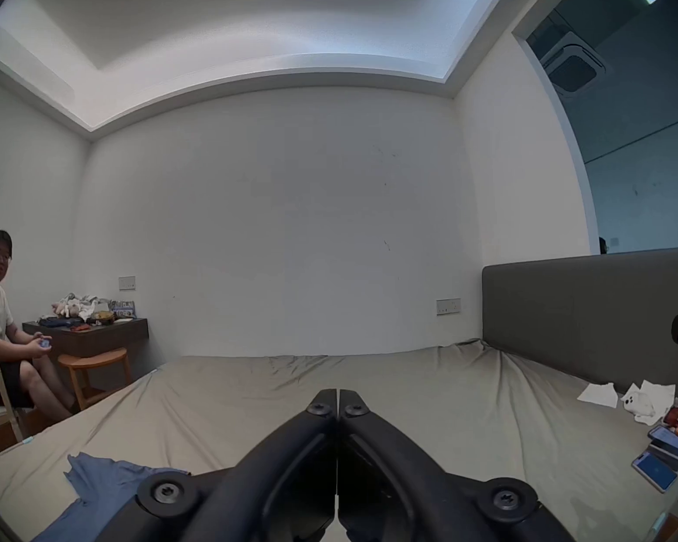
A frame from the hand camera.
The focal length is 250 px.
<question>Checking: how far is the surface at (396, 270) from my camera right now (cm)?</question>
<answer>147.2 cm</answer>
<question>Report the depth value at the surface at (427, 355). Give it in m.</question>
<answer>1.299 m</answer>
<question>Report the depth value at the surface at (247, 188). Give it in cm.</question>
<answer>144.3 cm</answer>
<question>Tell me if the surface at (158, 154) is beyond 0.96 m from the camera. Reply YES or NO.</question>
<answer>YES</answer>
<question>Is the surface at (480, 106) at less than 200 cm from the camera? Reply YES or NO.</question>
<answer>YES</answer>
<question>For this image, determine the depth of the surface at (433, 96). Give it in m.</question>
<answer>1.573 m</answer>
